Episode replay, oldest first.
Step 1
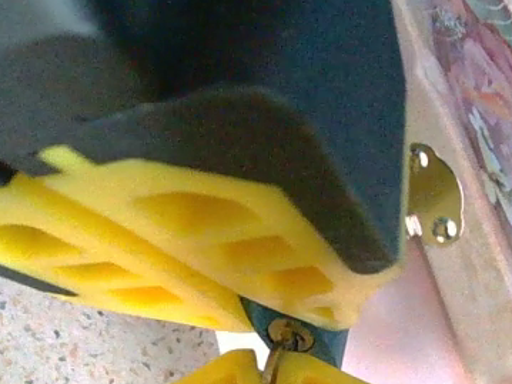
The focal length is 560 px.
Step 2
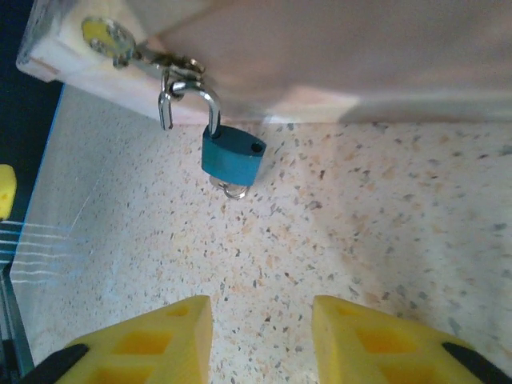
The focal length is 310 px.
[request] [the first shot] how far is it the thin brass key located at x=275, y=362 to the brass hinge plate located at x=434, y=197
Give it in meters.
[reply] approx 0.054m
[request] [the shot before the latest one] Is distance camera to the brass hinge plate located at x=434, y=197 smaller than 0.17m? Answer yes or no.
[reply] yes
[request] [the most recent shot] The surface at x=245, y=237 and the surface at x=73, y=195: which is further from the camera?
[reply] The surface at x=73, y=195, by depth.
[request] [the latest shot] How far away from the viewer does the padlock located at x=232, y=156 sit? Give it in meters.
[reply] Depth: 0.121m.
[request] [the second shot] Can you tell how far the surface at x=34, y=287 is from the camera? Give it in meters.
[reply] Around 0.382m.
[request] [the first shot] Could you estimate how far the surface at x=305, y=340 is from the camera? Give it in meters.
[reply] It's about 0.094m away.
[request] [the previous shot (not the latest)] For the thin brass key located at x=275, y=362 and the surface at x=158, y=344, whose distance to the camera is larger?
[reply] Looks like the surface at x=158, y=344.
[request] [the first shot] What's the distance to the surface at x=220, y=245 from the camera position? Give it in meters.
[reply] Estimated at 0.063m.
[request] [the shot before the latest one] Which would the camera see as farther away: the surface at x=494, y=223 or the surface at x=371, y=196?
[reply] I'd go with the surface at x=494, y=223.
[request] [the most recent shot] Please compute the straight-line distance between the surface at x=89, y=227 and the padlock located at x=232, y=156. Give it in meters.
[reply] About 0.227m.
